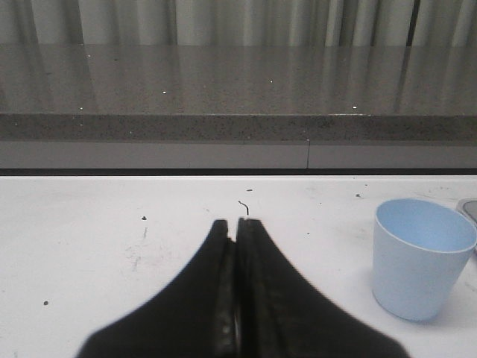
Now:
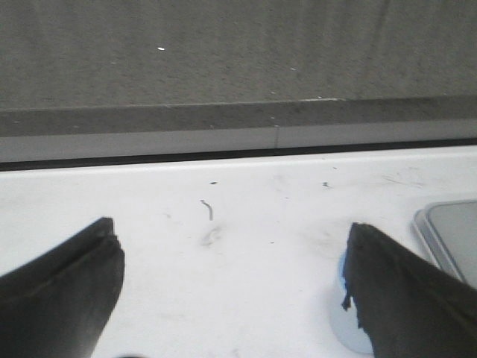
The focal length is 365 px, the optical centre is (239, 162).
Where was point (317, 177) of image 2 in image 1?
[349, 190]
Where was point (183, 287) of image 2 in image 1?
hidden
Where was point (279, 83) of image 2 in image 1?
[310, 105]
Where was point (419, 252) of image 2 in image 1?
[458, 246]
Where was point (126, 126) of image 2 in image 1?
[173, 134]
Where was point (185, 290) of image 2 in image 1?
hidden
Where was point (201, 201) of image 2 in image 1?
[238, 201]
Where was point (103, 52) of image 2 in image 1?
[155, 87]
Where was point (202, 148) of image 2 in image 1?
[238, 162]
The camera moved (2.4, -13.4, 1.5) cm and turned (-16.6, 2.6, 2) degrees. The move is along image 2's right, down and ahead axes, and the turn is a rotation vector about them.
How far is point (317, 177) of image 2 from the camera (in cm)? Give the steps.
Same point in image 1: (349, 190)
Lens distortion: small
Corrected for the turn = (349, 190) rotated by (16.6, -2.6, -2) degrees = (332, 80)
Parallax in y = 80 - 177 = -97 px
Pixels from centre = 80 - 162 = -82 px
Depth = (focal length · move down - pixels from centre · move ahead) / parallax = (365 · (-13.4) - (-82) · 1.5) / (-97) = (-4891 - (-123)) / (-97) = -4768 / (-97) = 49.2 cm
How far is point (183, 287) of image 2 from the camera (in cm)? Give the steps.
Same point in image 1: hidden, so can't triangulate
Depth ≈ 37.0 cm
